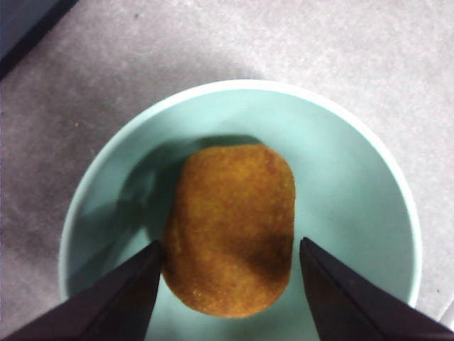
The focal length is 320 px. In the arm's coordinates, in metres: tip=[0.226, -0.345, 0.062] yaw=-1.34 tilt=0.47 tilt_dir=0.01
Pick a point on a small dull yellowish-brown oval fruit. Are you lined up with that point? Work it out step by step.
Small dull yellowish-brown oval fruit: at (230, 230)
Spot straight below the gripper: (234, 248)
Offset right in the image: about -0.002 m
Offset up in the image: about 0.008 m
Image right, in the arm's axes = (cos(yaw), sin(yaw)) = (cos(-1.34), sin(-1.34)) = (0.229, -0.973)
Image up, in the arm's axes = (-sin(yaw), cos(yaw)) = (0.973, 0.229)
Move = offset right * image right + offset up * image up = -0.002 * (0.229, -0.973) + 0.008 * (0.973, 0.229) = (0.007, 0.004) m
New position = tip + move = (0.226, -0.345) + (0.007, 0.004) = (0.233, -0.341) m
Distance to move = sqrt(0.007^2 + 0.004^2) = 0.008 m
Lined up (within 0.02 m)? 0.008 < 0.02, so yes
